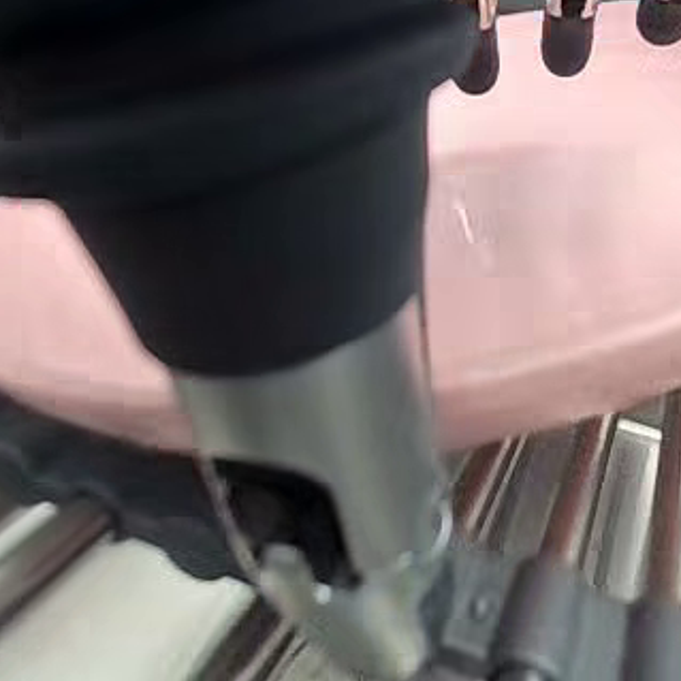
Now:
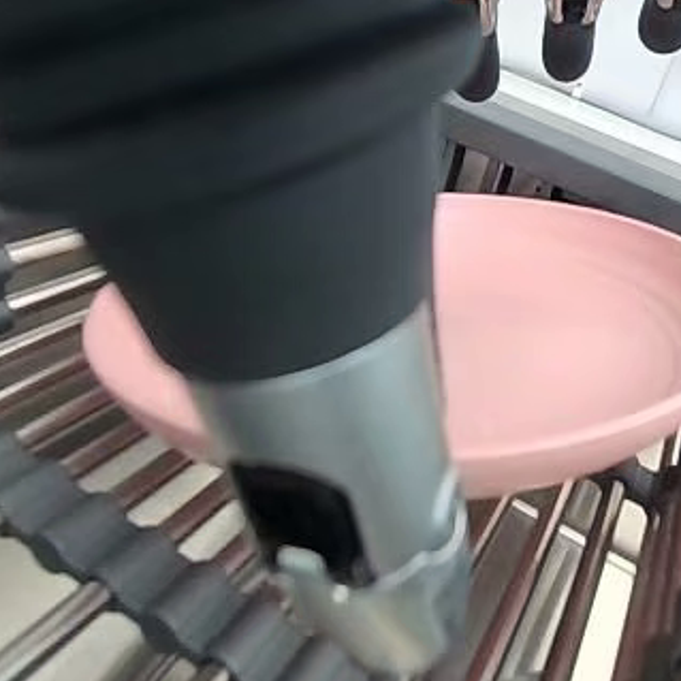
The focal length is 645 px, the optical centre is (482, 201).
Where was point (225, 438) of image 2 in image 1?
on the gripper
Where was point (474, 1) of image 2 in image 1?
on the gripper
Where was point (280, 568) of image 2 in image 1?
on the gripper
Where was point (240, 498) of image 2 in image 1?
on the gripper
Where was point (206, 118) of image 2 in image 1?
on the gripper
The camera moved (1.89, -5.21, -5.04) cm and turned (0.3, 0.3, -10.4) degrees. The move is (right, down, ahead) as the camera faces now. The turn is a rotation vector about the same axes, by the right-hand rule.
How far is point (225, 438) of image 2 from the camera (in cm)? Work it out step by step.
Match in image 1: it moves with the camera, so can't triangulate
Depth ≈ 5.8 cm
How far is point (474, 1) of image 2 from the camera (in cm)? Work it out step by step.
Match in image 1: it moves with the camera, so can't triangulate
Depth ≈ 13.0 cm
